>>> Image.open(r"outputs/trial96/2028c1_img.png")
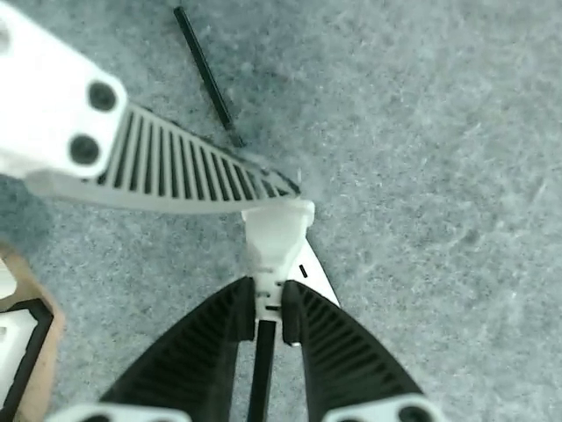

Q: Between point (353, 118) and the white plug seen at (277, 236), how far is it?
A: about 111 mm
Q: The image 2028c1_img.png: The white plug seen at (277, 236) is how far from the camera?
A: about 127 mm
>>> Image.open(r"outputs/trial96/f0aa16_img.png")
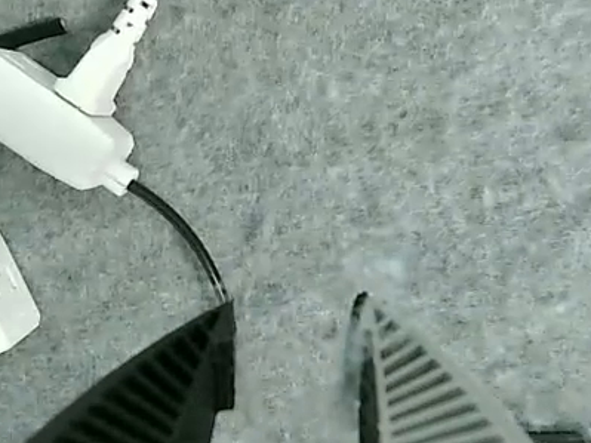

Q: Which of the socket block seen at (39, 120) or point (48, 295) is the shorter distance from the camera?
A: the socket block seen at (39, 120)
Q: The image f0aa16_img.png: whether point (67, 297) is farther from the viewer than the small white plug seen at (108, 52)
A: yes
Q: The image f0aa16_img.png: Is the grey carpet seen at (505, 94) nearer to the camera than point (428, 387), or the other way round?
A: point (428, 387)
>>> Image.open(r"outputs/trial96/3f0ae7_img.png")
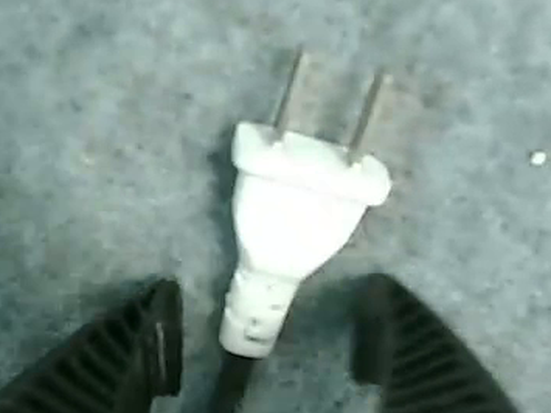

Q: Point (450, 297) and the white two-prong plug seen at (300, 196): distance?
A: about 34 mm
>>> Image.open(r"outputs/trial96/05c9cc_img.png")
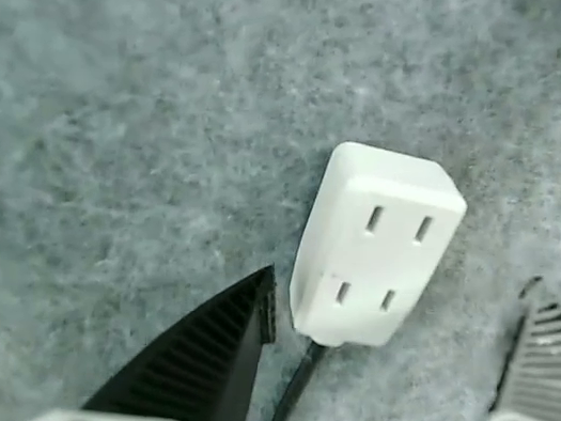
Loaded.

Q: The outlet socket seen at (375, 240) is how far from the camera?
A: about 108 mm
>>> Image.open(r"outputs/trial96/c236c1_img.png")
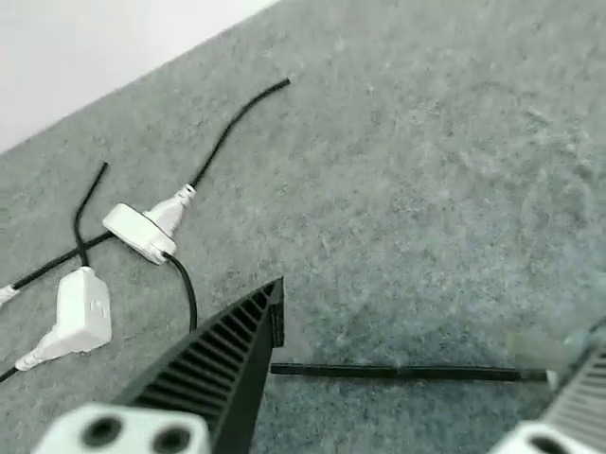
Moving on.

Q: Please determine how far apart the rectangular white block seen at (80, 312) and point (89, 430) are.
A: about 218 mm
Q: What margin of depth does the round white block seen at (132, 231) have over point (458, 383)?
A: about 90 mm
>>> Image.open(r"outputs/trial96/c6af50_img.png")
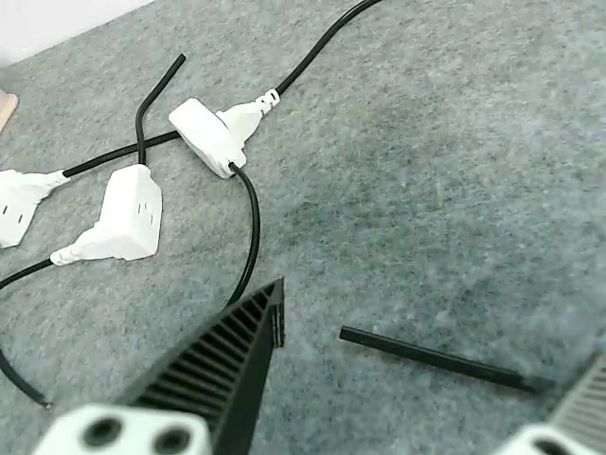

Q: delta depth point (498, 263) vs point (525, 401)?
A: about 24 mm
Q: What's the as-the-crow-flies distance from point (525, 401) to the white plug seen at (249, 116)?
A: about 190 mm
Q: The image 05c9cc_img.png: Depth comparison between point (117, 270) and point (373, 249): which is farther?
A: point (117, 270)
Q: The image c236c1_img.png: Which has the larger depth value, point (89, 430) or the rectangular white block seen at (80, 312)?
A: the rectangular white block seen at (80, 312)
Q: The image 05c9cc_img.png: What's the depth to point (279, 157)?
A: about 118 mm
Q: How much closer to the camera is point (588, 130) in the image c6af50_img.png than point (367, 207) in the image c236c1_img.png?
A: 76 mm
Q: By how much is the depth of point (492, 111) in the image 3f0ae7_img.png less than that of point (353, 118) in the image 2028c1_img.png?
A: 98 mm
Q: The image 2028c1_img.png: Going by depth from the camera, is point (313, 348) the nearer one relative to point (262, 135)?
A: yes
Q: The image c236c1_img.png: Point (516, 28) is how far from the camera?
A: about 284 mm
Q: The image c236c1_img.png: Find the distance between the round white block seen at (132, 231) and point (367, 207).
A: about 155 mm
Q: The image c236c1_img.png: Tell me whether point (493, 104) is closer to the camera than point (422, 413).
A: no
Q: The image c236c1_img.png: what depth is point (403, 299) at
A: about 220 mm
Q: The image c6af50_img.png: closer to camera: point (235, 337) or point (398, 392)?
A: point (235, 337)
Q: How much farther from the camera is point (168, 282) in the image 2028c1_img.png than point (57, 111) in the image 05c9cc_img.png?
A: 93 mm
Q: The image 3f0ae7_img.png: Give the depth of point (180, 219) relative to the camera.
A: about 129 mm
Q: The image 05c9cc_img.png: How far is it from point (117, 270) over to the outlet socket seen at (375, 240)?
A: about 69 mm
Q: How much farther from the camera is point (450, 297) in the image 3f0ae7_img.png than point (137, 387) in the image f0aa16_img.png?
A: 21 mm
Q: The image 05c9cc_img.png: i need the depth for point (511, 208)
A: about 129 mm
